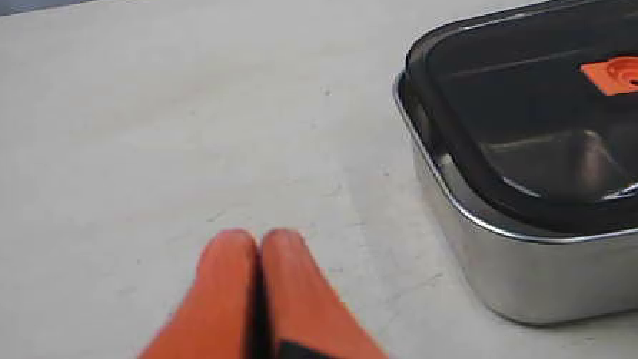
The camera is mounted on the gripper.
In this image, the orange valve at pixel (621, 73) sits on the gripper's right.
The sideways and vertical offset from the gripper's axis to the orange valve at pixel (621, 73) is 16.6 cm to the right and 3.0 cm down.
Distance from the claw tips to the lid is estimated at 23.7 cm.
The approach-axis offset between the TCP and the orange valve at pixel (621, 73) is 20.4 cm.
